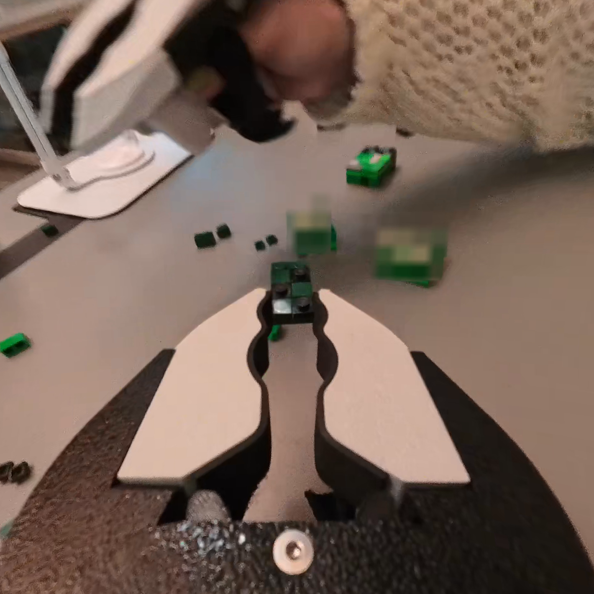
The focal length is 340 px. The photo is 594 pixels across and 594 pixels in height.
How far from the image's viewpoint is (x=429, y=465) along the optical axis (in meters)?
0.064

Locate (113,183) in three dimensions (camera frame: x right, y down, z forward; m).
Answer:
(-0.221, -0.135, 0.407)

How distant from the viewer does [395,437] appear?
0.229ft

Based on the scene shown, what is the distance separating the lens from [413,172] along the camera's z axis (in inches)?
13.60

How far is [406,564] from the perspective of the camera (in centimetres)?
4.6

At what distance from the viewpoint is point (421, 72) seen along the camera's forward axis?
0.233 metres

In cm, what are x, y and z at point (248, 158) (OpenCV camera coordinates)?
(-5.9, -16.5, 41.7)

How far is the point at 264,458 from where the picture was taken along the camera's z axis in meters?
0.074

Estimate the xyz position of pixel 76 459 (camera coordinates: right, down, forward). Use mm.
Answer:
(-43, 32, 63)

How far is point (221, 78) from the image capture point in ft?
0.582

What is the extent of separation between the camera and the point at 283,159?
0.404 m

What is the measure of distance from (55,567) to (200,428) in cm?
3.0

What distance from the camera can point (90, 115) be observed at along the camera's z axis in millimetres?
148

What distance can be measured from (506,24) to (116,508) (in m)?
0.312

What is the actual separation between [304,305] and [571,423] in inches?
5.74

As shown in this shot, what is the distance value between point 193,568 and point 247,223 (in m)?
0.295

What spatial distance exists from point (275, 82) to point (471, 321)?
192mm

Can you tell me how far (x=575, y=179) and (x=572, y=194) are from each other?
2.6 centimetres
